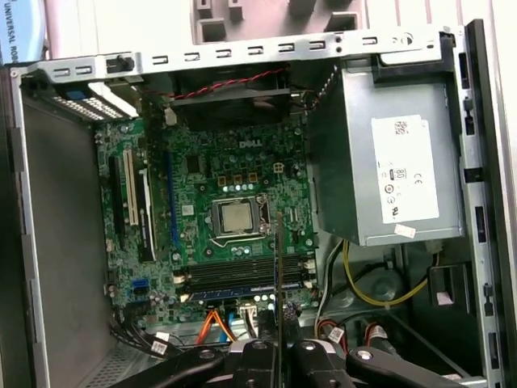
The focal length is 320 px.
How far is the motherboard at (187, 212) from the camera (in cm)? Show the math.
Physical size ≈ 24.1 cm
Edge pixels: (104, 219), (310, 204)
Apparent size = √((310 - 104)² + (219 - 204)²) = 207 px
Distance = focal length · physical size / apparent size = 320 · 24.1 / 207 = 37.3 cm
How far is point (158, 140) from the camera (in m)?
0.340
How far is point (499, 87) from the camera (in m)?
0.396
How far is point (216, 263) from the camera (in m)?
0.371
